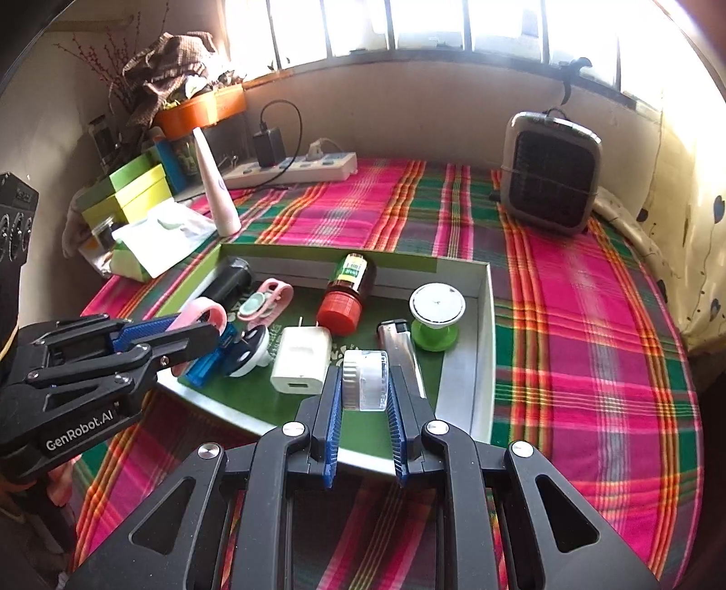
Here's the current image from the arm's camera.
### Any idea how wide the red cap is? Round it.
1 inch

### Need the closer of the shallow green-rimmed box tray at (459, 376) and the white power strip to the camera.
The shallow green-rimmed box tray

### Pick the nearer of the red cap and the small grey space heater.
The red cap

